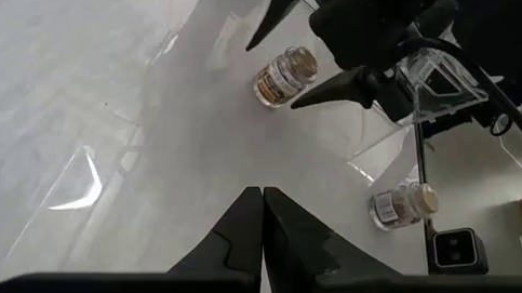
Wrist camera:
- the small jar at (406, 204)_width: 3.9 centimetres
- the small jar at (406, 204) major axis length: 6.6 centimetres
